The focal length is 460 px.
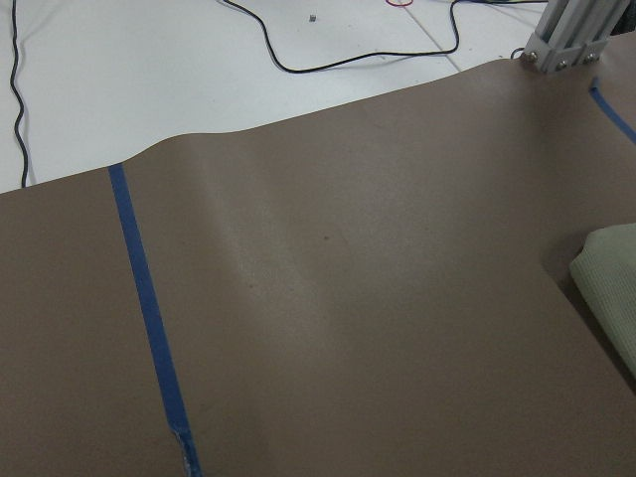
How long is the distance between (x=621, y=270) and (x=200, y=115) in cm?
42.9

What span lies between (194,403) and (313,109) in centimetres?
37.6

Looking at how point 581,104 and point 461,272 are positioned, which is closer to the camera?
point 461,272

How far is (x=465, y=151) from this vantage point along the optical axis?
0.364m

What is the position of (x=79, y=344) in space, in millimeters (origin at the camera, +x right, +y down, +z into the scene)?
(-140, 60, 270)

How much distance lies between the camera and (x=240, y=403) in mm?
256

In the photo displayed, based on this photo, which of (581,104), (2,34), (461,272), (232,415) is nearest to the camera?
(232,415)

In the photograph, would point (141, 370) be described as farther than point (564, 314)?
No

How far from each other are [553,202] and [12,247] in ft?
1.237

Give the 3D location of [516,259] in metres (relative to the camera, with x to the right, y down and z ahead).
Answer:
(0.134, 0.013, 0.313)

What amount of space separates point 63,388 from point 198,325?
7.9 centimetres

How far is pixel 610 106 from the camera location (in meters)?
0.398

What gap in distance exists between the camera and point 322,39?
60.6 centimetres

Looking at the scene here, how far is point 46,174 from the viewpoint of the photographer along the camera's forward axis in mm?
466

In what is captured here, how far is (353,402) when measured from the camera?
0.259m

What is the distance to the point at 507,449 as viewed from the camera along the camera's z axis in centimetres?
24.8

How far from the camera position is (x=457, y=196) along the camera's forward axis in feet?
1.115

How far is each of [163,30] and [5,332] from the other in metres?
0.463

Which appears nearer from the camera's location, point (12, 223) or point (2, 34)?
point (12, 223)

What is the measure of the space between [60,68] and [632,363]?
63.4 centimetres

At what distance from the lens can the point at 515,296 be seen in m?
0.298

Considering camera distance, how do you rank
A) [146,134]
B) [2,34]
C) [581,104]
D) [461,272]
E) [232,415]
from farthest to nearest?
[2,34] > [146,134] > [581,104] > [461,272] > [232,415]

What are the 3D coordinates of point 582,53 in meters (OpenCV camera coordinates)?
(0.234, -0.166, 0.407)
